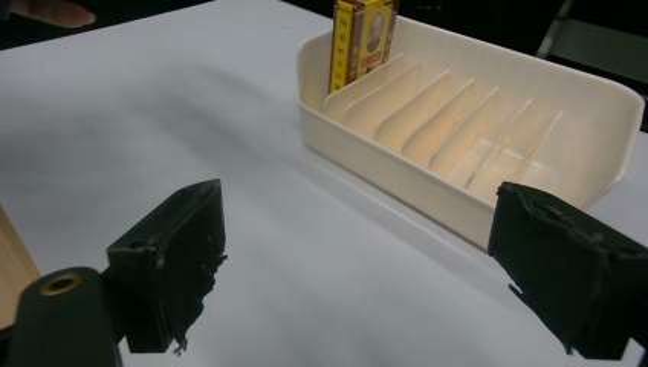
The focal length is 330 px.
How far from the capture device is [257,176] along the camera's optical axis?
0.29m

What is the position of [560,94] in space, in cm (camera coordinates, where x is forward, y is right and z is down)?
(27.1, 19.4, -7.3)

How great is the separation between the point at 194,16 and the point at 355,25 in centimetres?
40.8

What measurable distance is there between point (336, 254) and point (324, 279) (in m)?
0.02

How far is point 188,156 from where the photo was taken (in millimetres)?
307

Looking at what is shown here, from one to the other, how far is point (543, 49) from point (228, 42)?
5.244 feet

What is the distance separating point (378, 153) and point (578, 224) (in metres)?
0.19

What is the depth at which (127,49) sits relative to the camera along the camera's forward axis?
17.93 inches

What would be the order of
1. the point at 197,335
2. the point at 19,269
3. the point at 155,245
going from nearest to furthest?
the point at 155,245 < the point at 197,335 < the point at 19,269

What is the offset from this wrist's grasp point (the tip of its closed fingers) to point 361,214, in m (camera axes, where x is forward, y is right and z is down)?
(0.154, 0.022, 0.019)

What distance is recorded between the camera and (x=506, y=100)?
29.6cm

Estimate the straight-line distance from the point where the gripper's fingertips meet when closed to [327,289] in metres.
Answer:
0.13

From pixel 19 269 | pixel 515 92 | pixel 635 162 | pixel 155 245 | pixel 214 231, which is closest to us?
pixel 155 245

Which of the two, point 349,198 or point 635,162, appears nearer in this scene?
point 349,198

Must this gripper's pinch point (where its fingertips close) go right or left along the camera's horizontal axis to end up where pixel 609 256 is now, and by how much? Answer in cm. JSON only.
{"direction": "right", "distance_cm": 4.2}

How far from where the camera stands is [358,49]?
0.925 ft

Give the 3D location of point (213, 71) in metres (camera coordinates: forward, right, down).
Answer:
(0.423, -0.141, -0.143)

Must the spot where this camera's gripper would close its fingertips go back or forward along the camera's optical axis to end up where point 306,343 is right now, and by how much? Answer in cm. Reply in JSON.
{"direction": "forward", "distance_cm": 8.3}

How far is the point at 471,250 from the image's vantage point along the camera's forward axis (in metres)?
0.25

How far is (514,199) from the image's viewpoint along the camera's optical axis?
0.08 metres

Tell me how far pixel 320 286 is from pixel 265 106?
22.5 cm

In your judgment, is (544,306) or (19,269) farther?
(19,269)

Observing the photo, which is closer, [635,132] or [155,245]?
[155,245]

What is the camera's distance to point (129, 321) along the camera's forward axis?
0.07 m

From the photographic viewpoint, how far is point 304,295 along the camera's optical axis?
216 millimetres

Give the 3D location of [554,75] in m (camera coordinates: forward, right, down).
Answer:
(0.269, 0.188, -0.088)

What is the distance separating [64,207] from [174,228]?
0.852 feet
